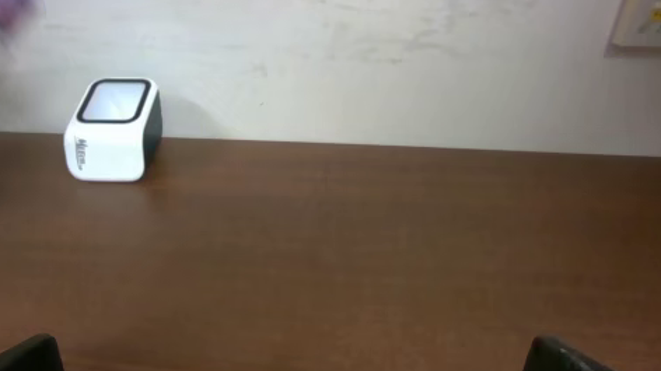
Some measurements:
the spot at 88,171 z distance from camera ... 493 mm
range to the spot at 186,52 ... 572 mm
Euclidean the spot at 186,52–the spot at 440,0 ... 316 mm
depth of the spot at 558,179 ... 560 mm
